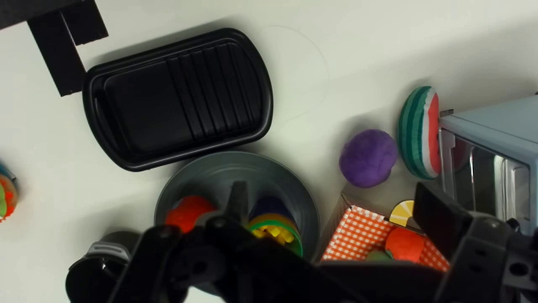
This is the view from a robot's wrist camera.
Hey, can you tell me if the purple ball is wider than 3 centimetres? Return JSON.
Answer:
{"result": true}
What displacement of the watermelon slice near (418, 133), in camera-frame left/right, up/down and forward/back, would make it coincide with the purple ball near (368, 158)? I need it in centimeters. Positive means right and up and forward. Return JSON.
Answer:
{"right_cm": -6.7, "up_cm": -3.3, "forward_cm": -0.2}
